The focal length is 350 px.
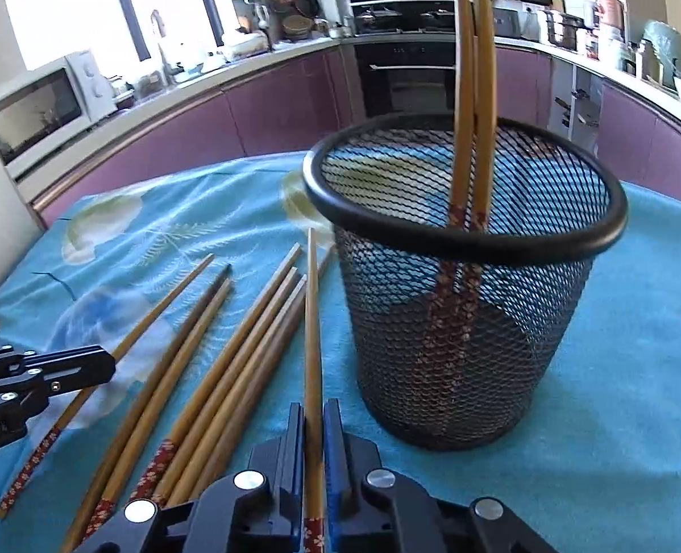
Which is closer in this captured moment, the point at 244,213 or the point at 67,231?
the point at 244,213

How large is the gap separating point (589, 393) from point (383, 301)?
0.114 meters

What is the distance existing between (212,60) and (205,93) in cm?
99.3

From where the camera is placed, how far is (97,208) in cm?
35.7

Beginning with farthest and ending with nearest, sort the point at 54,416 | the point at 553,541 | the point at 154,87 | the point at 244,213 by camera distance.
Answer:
the point at 154,87 > the point at 244,213 > the point at 54,416 > the point at 553,541

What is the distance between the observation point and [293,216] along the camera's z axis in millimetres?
253

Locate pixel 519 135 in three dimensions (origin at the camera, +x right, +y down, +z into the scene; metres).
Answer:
(0.060, -0.049, 0.099)

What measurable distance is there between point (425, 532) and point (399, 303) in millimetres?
50

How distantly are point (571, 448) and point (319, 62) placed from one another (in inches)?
83.03

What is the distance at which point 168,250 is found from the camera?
250 millimetres

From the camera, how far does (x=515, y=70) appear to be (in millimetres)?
1702

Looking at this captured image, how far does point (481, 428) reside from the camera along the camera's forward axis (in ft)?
0.346

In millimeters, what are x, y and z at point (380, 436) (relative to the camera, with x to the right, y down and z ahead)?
(16, 61, 124)

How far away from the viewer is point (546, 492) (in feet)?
0.306

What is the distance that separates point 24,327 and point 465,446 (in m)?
0.354

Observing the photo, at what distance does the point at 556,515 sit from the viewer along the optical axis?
0.280 feet

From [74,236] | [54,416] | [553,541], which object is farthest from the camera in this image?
[74,236]

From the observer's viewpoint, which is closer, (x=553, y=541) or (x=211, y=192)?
(x=553, y=541)

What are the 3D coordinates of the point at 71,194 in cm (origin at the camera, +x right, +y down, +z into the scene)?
(-52.3, -18.9, 53.2)

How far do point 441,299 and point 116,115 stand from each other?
41.62 inches

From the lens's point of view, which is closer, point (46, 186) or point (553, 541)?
point (553, 541)

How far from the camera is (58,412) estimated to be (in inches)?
5.75

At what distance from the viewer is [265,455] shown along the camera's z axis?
0.082 meters
